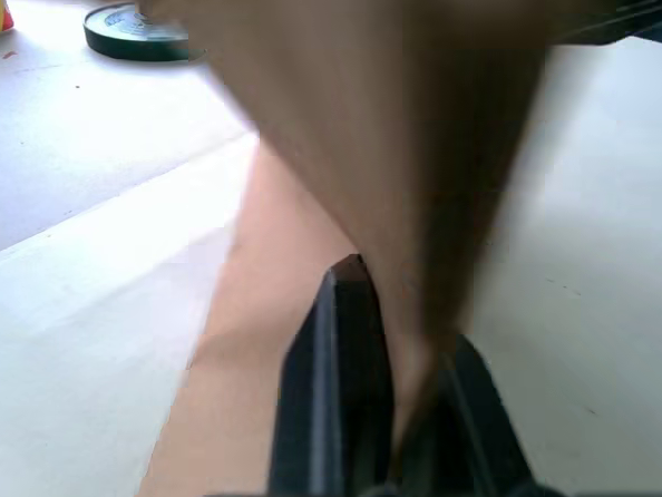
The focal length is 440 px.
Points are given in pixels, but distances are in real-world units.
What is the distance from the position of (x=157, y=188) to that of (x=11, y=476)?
0.134 m

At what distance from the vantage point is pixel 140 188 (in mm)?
215

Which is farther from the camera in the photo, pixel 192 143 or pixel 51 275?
pixel 192 143

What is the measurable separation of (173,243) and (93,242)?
33 mm

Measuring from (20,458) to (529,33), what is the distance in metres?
0.162

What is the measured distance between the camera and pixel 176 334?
0.505 ft

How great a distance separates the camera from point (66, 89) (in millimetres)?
287

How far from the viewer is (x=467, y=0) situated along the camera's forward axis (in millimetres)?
73

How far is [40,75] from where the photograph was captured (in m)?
0.299

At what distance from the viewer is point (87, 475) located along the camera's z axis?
4.75 inches

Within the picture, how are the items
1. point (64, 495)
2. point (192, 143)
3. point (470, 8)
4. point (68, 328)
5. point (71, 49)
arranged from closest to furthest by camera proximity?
point (470, 8) < point (64, 495) < point (68, 328) < point (192, 143) < point (71, 49)

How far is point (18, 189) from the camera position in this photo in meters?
0.209

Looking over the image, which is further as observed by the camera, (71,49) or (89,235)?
(71,49)

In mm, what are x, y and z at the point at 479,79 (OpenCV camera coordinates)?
(30, -34, 90)

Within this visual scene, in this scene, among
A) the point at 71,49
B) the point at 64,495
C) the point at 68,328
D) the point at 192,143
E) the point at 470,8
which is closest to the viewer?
the point at 470,8

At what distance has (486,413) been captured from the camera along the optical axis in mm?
65

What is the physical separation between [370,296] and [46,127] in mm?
255

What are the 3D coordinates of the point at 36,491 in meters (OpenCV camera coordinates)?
(-0.079, 0.065, 0.117)

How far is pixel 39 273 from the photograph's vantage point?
17.2 cm

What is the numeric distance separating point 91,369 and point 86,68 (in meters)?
0.258

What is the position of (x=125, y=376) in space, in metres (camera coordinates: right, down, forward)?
(-0.066, 0.041, 0.140)
